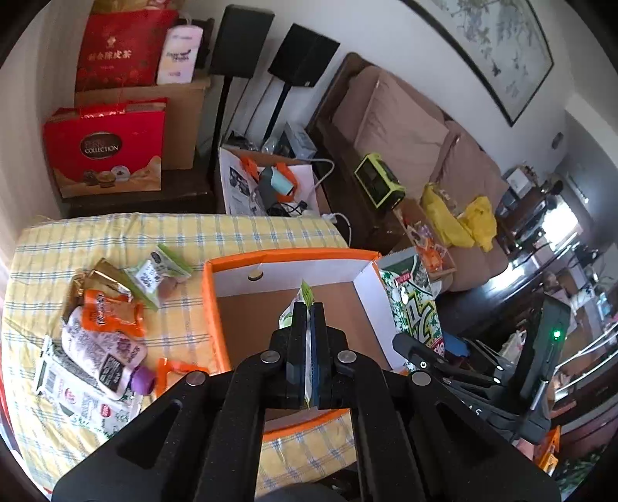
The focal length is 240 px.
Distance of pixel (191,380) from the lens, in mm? Its depth is about 62 millimeters.
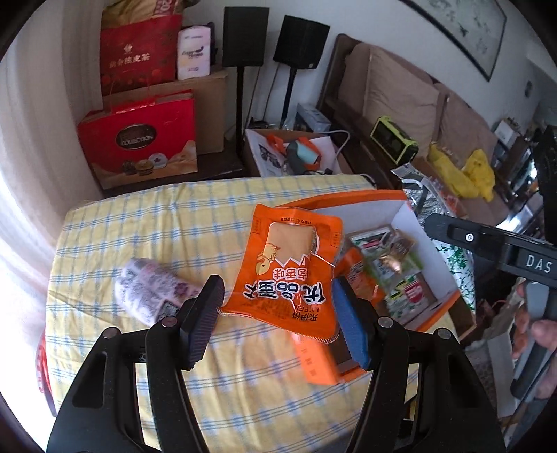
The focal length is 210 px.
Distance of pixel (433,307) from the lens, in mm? Its depth is about 220 millimeters.
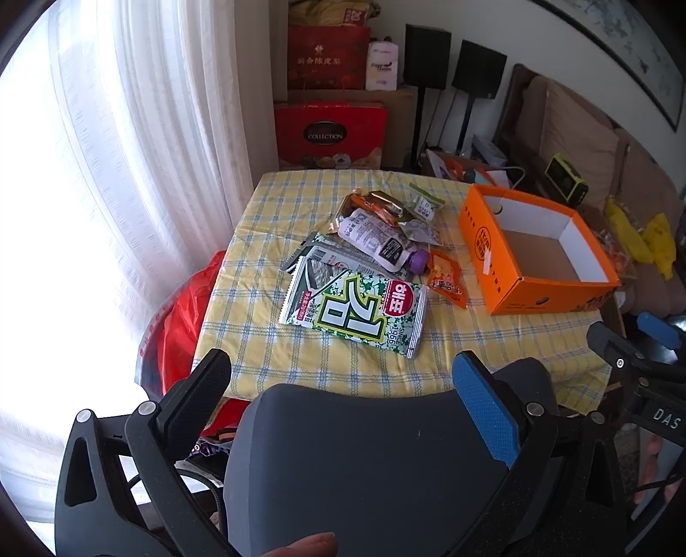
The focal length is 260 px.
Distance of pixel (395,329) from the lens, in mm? Its depth is about 254 millimeters.
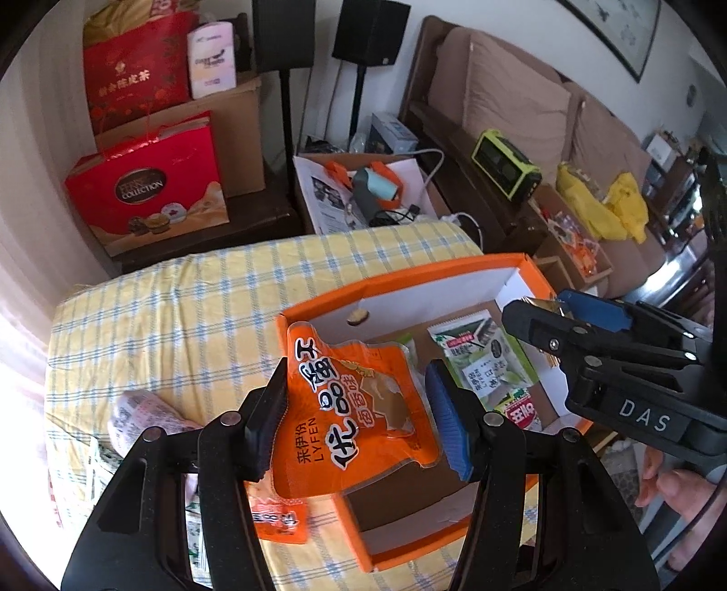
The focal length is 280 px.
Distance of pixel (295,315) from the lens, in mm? Its depth is about 182 millimeters.
